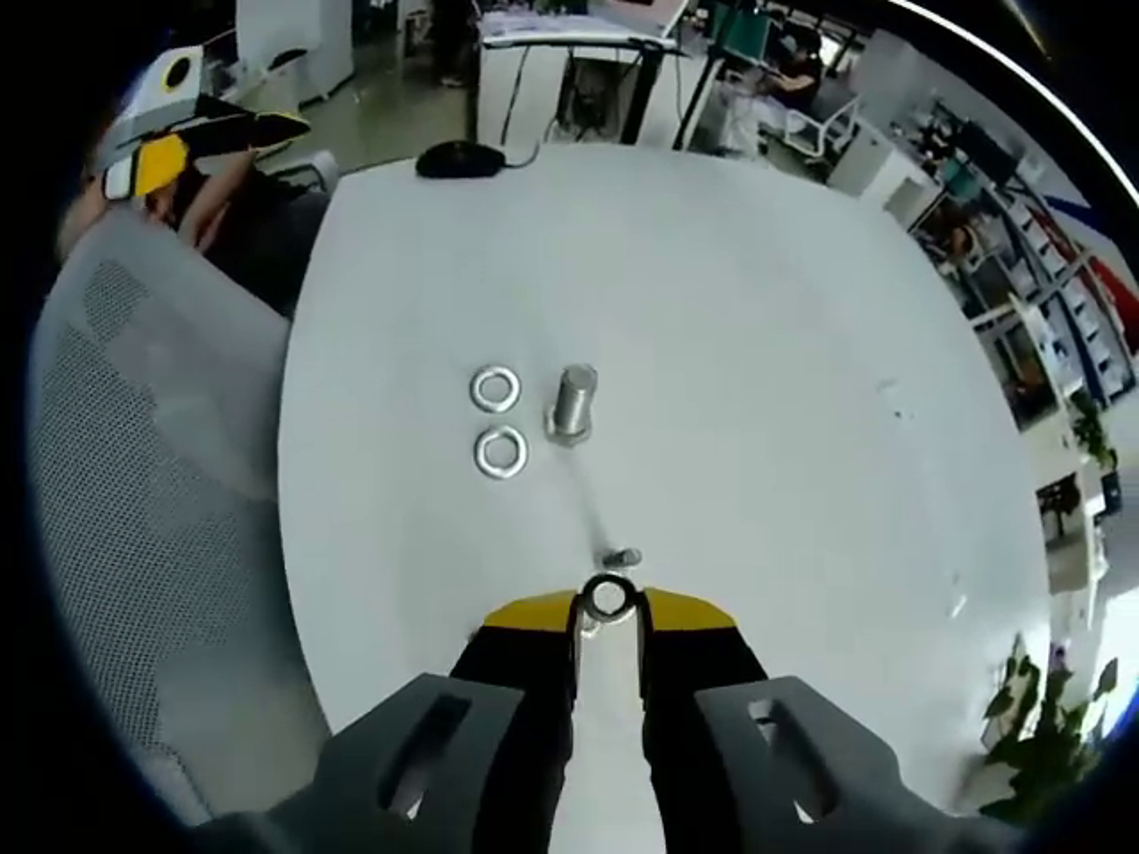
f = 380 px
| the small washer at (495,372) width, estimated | 3.6 centimeters |
